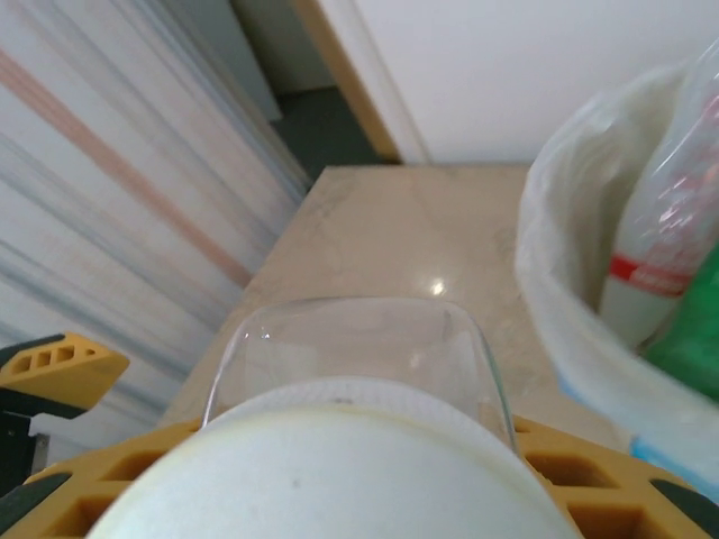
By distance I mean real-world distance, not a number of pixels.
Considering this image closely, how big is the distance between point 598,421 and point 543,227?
304 mm

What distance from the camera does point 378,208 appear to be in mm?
826

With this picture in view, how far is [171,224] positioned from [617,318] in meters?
0.747

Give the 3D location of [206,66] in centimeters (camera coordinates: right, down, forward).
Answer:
(-27.3, -36.3, 79.7)

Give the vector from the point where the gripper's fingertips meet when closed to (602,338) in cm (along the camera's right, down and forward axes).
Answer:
(11.5, 0.0, 11.3)

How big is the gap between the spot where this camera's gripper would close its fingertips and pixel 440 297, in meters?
0.559

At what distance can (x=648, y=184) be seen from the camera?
0.252 meters

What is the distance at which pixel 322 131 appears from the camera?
2.736m

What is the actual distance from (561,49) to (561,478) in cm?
62.2

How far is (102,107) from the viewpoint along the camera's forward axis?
69.8 cm

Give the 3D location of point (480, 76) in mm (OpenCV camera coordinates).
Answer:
(183, -281, 652)

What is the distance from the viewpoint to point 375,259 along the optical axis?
0.750m

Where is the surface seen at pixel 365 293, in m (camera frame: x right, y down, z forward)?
(0.014, 0.043, 0.715)

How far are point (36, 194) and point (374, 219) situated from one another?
534mm

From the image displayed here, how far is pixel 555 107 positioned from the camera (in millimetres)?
630

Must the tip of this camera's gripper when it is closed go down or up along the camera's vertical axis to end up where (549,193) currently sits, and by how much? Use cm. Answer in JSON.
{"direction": "up", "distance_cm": 7.8}

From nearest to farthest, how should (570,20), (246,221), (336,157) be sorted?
1. (570,20)
2. (246,221)
3. (336,157)

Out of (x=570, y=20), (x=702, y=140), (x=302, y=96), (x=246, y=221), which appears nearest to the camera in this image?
(x=702, y=140)

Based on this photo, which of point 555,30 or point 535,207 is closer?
point 535,207

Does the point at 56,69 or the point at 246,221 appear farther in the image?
the point at 246,221

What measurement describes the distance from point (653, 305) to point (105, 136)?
770 millimetres

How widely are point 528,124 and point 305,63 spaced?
106.09 inches

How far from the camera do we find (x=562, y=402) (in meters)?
0.481

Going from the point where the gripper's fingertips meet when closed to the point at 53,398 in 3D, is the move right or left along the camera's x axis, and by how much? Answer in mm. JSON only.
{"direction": "left", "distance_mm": 182}

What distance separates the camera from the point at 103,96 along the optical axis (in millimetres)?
696

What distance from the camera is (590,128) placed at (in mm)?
284

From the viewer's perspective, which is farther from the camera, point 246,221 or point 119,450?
point 246,221
